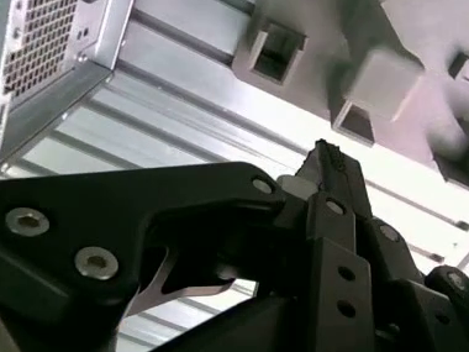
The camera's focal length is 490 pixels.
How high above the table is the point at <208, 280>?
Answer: It's 26.8 centimetres up.
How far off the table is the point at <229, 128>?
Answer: It's 0.0 centimetres up.
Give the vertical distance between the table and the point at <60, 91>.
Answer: It's 7.4 centimetres up.
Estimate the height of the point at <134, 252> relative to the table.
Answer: It's 29.2 centimetres up.
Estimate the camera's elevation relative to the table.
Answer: It's 35.7 centimetres up.
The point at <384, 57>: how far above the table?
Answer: It's 14.6 centimetres up.
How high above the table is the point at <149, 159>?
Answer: Its height is 0.0 centimetres.
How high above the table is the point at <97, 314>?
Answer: Its height is 30.4 centimetres.
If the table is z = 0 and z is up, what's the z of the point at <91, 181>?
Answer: It's 27.7 centimetres up.
